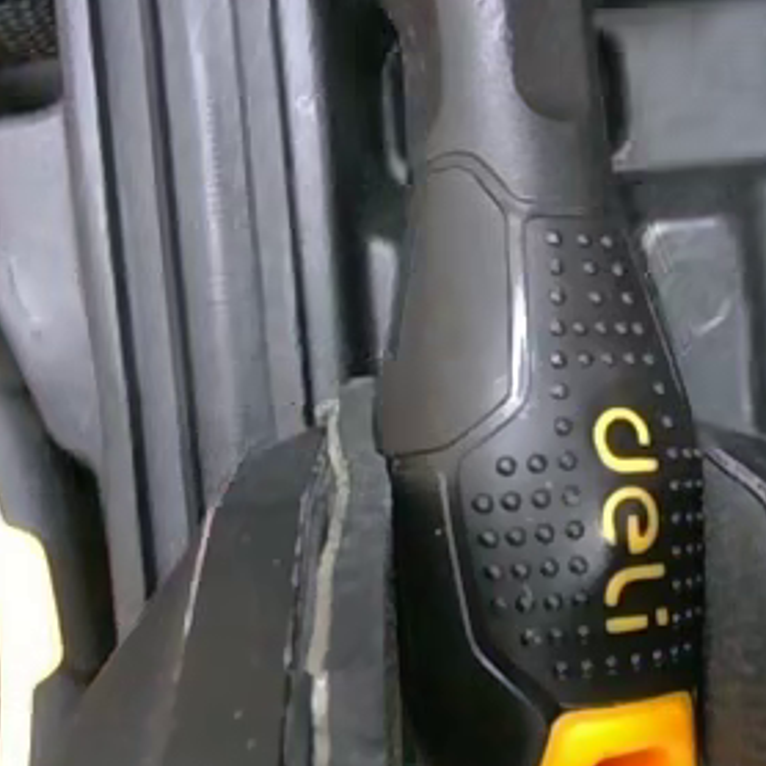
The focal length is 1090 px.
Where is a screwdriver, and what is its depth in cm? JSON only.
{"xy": [535, 417], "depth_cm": 8.1}
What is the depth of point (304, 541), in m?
0.071
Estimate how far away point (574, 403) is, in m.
0.081
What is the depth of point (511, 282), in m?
0.084
